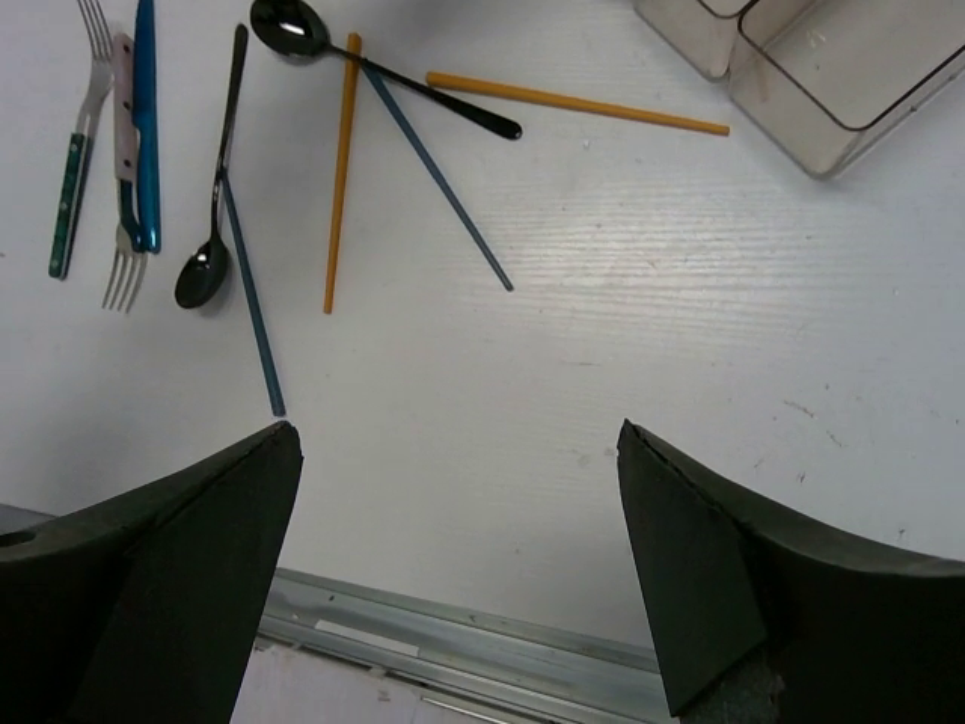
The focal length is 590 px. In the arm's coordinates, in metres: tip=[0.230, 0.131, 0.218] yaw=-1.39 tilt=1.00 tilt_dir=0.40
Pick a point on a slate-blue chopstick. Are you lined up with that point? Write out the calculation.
Slate-blue chopstick: at (373, 76)
Going straight down, the gripper lands at: (585, 424)
Gap right in the image ≈ -0.135 m
Gap up in the image ≈ 0.228 m
Image right, in the arm's axes = (cos(yaw), sin(yaw)) = (cos(-1.39), sin(-1.39)) = (0.180, -0.984)
Image up, in the arm's axes = (-sin(yaw), cos(yaw)) = (0.984, 0.180)
Move = gap right * image right + gap up * image up = -0.135 * (0.180, -0.984) + 0.228 * (0.984, 0.180) = (0.200, 0.174) m
Target = tip + move = (0.230, 0.131) + (0.200, 0.174) = (0.430, 0.305) m
Distance to move = sqrt(0.200^2 + 0.174^2) = 0.265 m
Lined up (within 0.02 m)? 0.265 >= 0.02, so no
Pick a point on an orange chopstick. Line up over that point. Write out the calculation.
Orange chopstick: at (444, 82)
Going straight down, the gripper lands at: (585, 424)
Gap right in the image ≈ -0.085 m
Gap up in the image ≈ 0.216 m
Image right, in the arm's axes = (cos(yaw), sin(yaw)) = (cos(-1.39), sin(-1.39)) = (0.180, -0.984)
Image up, in the arm's axes = (-sin(yaw), cos(yaw)) = (0.984, 0.180)
Move = gap right * image right + gap up * image up = -0.085 * (0.180, -0.984) + 0.216 * (0.984, 0.180) = (0.197, 0.123) m
Target = tip + move = (0.230, 0.131) + (0.197, 0.123) = (0.427, 0.254) m
Distance to move = sqrt(0.197^2 + 0.123^2) = 0.232 m
Lined up before moving (within 0.02 m)? 0.232 >= 0.02, so no
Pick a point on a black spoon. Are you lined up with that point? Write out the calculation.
Black spoon: at (205, 270)
Going straight down, the gripper lands at: (585, 424)
Gap right in the image ≈ -0.258 m
Gap up in the image ≈ 0.104 m
Image right, in the arm's axes = (cos(yaw), sin(yaw)) = (cos(-1.39), sin(-1.39)) = (0.180, -0.984)
Image up, in the arm's axes = (-sin(yaw), cos(yaw)) = (0.984, 0.180)
Move = gap right * image right + gap up * image up = -0.258 * (0.180, -0.984) + 0.104 * (0.984, 0.180) = (0.056, 0.273) m
Target = tip + move = (0.230, 0.131) + (0.056, 0.273) = (0.286, 0.404) m
Distance to move = sqrt(0.056^2 + 0.273^2) = 0.279 m
Lined up (within 0.02 m)? 0.279 >= 0.02, so no
